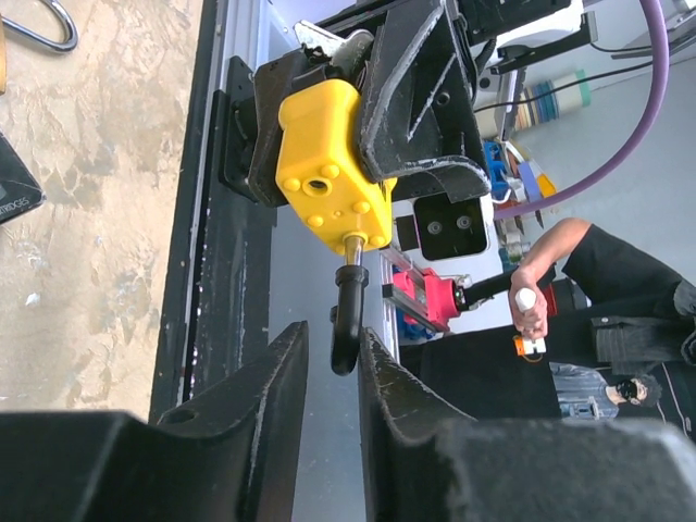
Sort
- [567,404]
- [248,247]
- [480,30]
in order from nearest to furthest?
1. [480,30]
2. [248,247]
3. [567,404]

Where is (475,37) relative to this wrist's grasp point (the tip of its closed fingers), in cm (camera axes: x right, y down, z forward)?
(7.6, -15.1, 8.6)

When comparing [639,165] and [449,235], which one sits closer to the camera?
[449,235]

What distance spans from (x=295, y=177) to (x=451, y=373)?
910mm

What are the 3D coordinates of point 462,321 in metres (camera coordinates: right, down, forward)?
(0.302, 0.159, 1.188)

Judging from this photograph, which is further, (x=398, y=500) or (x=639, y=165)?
(x=639, y=165)

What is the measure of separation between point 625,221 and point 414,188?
9.326 ft

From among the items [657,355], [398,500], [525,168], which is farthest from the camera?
[525,168]

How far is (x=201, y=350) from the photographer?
41.8cm

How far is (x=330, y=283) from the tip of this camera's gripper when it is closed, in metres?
0.550

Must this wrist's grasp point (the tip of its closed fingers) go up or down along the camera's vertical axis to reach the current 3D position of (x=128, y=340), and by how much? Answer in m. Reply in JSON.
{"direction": "down", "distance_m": 0.039}

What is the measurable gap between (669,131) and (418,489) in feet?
10.694

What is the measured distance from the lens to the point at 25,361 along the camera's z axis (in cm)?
27.7

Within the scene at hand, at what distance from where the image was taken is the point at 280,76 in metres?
0.168

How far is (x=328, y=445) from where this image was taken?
0.593m

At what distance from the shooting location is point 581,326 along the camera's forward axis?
823mm

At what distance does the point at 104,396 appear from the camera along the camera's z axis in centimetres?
32.1

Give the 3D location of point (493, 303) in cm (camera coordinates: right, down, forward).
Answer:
(38.5, 11.0, 117.9)

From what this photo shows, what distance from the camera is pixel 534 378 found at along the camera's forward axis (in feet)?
2.827

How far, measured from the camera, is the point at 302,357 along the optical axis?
14.3 centimetres

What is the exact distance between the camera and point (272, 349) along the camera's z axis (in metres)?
0.116

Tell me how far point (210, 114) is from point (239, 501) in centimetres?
52.2

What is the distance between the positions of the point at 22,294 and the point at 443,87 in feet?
0.980

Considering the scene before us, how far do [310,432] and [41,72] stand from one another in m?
0.475

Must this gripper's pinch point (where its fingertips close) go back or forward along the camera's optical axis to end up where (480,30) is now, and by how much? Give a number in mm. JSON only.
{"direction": "forward", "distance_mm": 84}

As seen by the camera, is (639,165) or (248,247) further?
(639,165)

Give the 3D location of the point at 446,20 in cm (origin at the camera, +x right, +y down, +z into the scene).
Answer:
(3.4, -9.2, 15.8)
